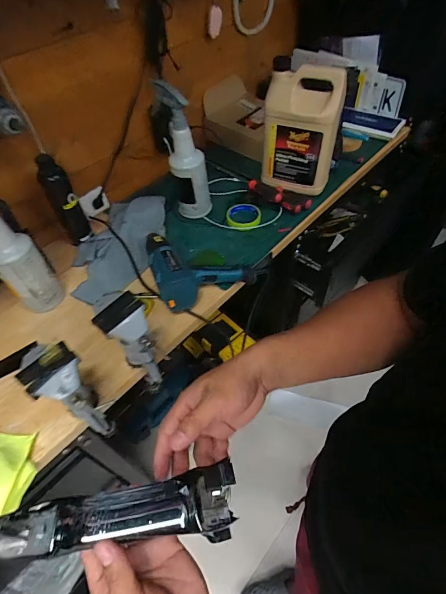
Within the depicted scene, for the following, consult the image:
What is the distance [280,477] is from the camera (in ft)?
3.921

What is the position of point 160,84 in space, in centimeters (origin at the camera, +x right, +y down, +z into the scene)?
(-12.5, -42.3, 67.6)

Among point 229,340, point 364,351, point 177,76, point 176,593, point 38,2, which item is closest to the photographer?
point 176,593

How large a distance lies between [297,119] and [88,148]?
1.765ft

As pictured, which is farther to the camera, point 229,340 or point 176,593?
point 229,340

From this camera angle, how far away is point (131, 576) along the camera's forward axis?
26.4cm

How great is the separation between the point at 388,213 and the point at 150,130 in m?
0.821

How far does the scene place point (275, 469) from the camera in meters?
1.194

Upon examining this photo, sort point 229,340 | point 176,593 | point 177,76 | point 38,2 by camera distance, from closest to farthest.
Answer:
point 176,593 → point 38,2 → point 177,76 → point 229,340

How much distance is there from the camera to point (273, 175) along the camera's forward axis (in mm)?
902

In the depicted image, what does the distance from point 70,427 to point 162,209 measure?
54.2 cm

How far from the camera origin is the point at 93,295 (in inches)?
29.31

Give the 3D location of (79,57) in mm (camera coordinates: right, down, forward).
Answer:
(-307, -514, 729)

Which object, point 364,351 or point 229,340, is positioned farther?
point 229,340

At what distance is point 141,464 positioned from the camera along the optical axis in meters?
1.205

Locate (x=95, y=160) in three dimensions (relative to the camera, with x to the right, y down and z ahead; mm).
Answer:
(-351, -375, 935)

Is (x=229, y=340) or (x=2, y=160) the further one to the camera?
(x=229, y=340)

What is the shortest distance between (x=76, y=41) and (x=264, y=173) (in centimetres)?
51.1

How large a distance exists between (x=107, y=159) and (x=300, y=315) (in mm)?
800

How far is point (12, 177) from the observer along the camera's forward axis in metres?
0.720

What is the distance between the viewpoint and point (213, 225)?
0.855 metres

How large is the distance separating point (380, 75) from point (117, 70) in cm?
76.9

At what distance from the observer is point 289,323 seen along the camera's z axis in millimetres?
1254
